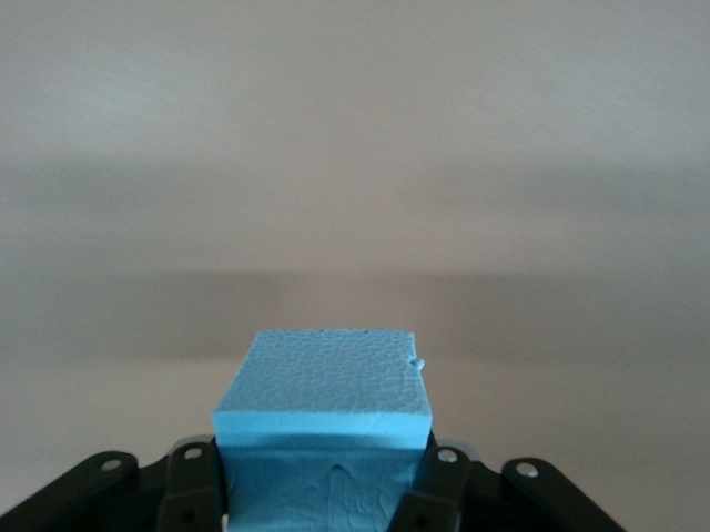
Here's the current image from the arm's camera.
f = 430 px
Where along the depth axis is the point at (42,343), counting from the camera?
31.5 centimeters
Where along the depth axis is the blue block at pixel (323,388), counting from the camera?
12.4 centimeters
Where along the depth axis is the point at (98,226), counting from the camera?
28.9 centimeters
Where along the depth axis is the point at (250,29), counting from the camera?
25.3 centimeters
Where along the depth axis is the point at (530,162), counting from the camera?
27.0 centimeters
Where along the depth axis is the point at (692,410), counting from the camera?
31.5 centimeters
